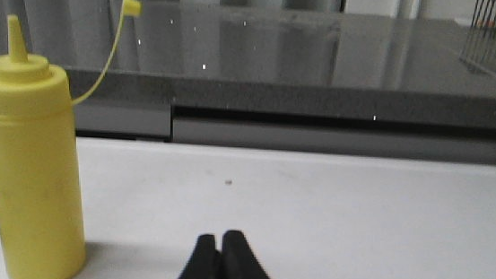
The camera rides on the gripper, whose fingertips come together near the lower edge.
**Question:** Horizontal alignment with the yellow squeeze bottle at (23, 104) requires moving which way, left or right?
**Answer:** Left.

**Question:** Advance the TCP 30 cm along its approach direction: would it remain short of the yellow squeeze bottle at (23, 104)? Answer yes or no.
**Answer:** No.

